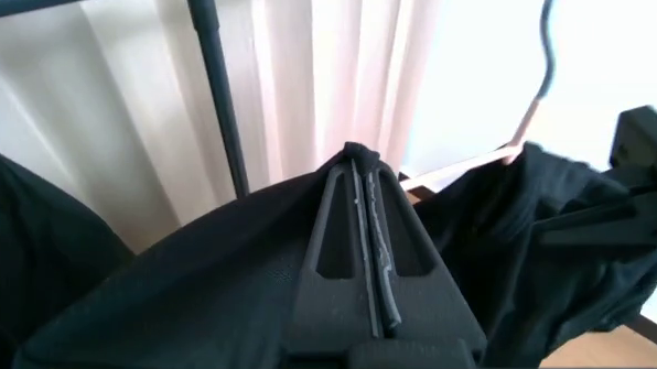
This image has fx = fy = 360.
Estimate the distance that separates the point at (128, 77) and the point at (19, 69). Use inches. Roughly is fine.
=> 5 inches
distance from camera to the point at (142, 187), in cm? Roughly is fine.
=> 64 centimeters
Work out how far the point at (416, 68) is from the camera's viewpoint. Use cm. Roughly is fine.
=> 99 centimeters
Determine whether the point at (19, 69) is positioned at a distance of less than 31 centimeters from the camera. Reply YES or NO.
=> NO
